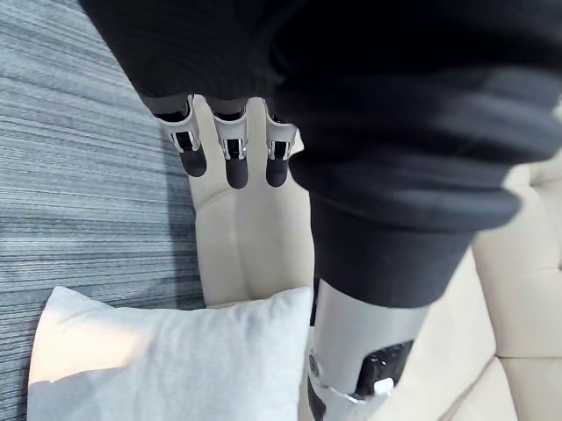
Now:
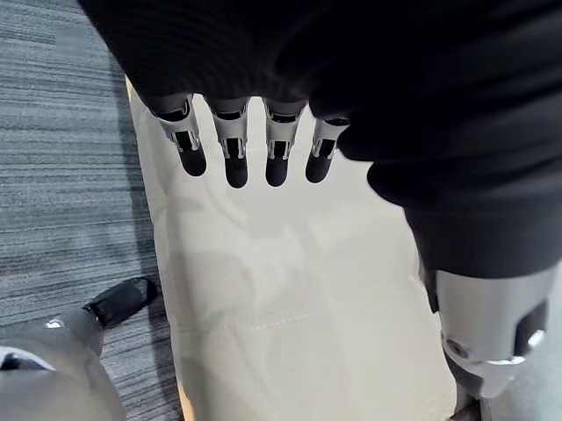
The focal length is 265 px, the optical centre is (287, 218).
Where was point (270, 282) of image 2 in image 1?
hidden
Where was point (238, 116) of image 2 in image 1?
on the gripper
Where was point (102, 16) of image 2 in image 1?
on the gripper
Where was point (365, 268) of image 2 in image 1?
hidden
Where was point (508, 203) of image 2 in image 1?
on the gripper
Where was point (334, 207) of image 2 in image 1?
hidden
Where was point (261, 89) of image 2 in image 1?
on the gripper
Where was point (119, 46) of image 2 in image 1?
on the gripper
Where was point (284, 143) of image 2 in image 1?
on the gripper
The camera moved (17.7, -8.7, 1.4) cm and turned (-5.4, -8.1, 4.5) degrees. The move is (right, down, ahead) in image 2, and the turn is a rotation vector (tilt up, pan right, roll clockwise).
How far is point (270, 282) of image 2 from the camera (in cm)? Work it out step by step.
Match in image 1: hidden, so can't triangulate
Estimated depth ≈ 26.2 cm
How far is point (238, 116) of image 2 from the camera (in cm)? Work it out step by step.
Match in image 1: it moves with the camera, so can't triangulate
Estimated depth ≈ 12.9 cm
